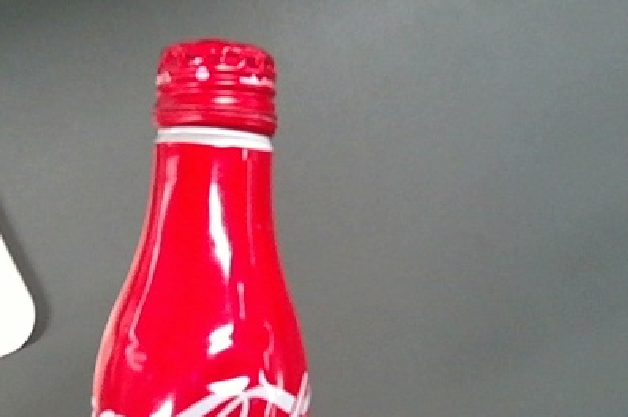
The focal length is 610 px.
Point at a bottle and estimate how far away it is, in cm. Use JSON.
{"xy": [201, 379], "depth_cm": 11.7}
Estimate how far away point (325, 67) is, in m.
0.465
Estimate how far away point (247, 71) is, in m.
0.122
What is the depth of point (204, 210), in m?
0.122
